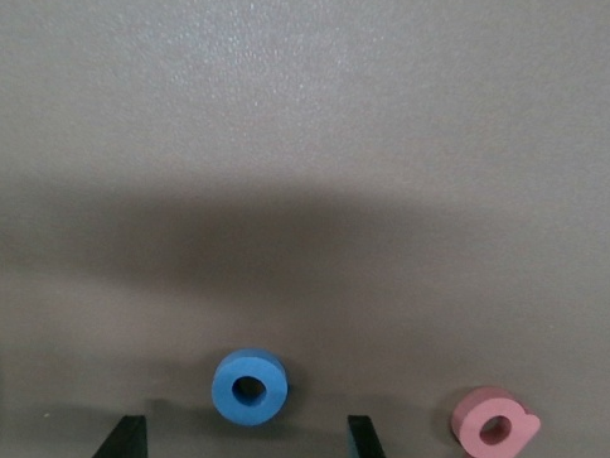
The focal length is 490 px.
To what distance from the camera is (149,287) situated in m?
0.154

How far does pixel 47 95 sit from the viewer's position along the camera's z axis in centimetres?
14.1

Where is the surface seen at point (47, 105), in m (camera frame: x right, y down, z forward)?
(-0.077, -0.037, 0.142)

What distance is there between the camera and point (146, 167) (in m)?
0.148

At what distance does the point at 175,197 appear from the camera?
0.150 meters

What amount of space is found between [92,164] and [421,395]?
13.3cm

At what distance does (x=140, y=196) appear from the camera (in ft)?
0.488

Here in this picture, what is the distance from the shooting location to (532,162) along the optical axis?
159 millimetres

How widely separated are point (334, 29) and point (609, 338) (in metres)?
0.139

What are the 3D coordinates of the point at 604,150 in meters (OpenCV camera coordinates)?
(0.095, -0.025, 0.161)

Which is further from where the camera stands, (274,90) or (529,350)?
(529,350)

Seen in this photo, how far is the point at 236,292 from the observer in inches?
6.19

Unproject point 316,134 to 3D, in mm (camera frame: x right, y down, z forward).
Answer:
(3, -29, 151)

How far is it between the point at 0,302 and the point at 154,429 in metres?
0.066

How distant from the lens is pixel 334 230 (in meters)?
0.157

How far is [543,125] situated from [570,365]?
0.274ft

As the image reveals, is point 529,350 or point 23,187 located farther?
point 529,350

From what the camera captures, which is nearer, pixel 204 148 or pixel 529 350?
pixel 204 148

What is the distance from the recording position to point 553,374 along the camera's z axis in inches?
6.83

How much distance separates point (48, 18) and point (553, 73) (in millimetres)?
151

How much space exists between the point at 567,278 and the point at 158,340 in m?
0.138
